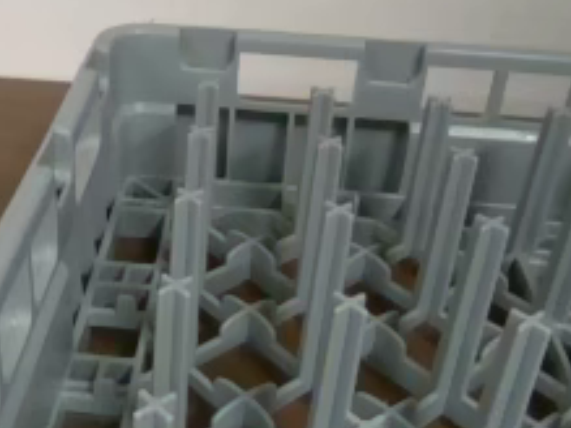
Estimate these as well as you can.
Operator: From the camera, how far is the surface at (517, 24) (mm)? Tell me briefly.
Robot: Depth: 597 mm.
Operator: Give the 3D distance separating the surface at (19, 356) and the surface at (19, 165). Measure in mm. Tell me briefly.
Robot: Estimated: 259 mm.
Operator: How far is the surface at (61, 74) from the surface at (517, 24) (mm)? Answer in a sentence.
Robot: I get 322 mm.
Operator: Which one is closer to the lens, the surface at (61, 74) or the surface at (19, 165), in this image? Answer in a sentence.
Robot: The surface at (19, 165) is the nearer one.
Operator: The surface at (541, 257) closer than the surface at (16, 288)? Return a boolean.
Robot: False
